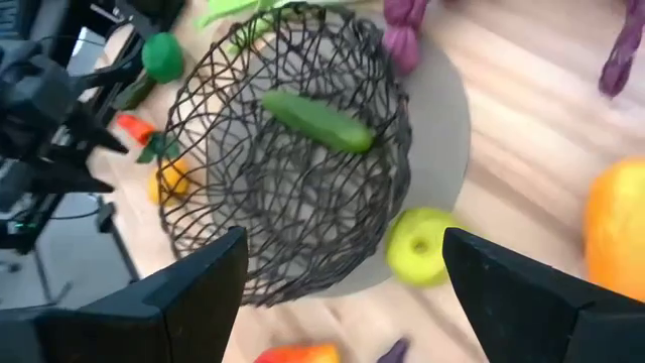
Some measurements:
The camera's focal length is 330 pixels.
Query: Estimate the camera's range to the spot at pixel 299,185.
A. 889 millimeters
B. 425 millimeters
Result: B
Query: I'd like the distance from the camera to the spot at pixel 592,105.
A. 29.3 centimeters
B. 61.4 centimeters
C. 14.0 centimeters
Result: A
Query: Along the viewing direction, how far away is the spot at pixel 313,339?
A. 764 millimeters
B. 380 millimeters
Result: B
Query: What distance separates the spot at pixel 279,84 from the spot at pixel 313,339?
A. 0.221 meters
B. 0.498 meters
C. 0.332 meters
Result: C
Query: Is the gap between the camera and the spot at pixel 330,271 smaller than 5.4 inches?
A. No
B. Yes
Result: A
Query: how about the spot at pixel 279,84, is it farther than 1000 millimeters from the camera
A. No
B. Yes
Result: A
